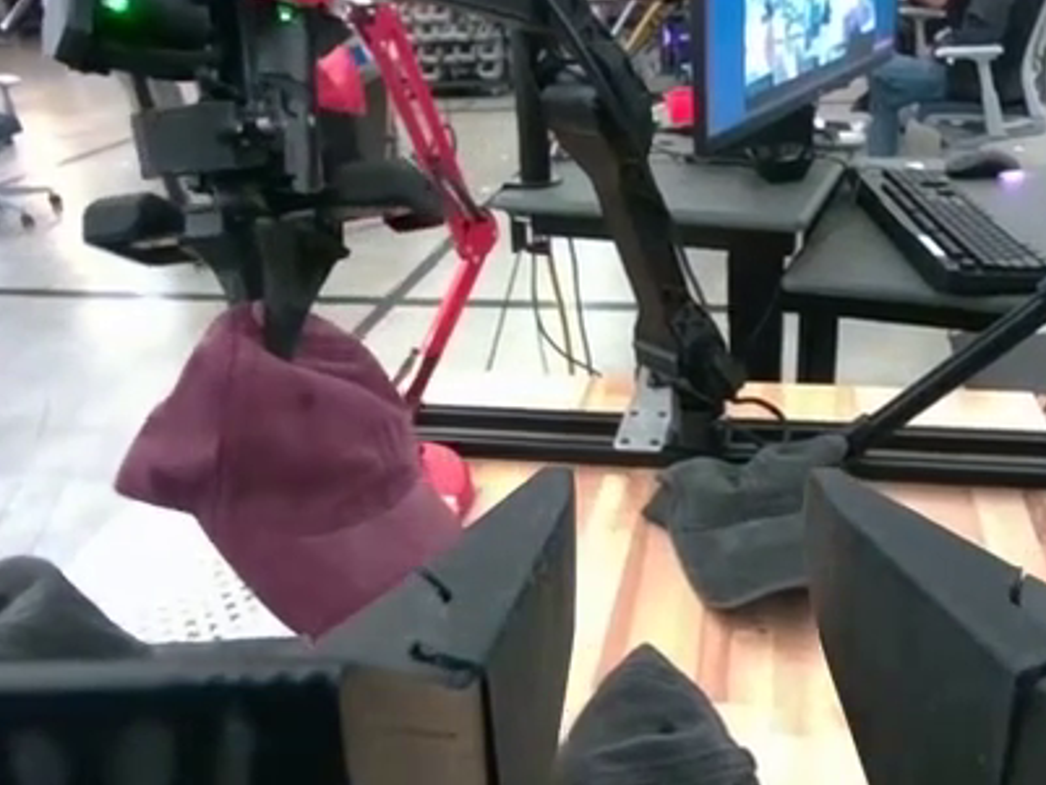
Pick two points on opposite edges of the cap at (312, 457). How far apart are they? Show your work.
Real size ≈ 12.9 cm
Edges: (230, 561), (382, 372)
Apparent size = √((382 − 230)² + (561 − 372)²) = 243 px
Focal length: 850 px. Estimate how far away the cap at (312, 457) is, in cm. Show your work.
Depth = focal length × real size / apparent size = 850 × 12.9 / 243 = 45.1 cm
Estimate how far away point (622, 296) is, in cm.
324.3
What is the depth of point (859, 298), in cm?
105.9
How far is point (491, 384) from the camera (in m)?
1.022
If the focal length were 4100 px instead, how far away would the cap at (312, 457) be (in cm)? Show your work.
Depth = focal length × real size / apparent size = 4100 × 12.9 / 243 = 217.7 cm
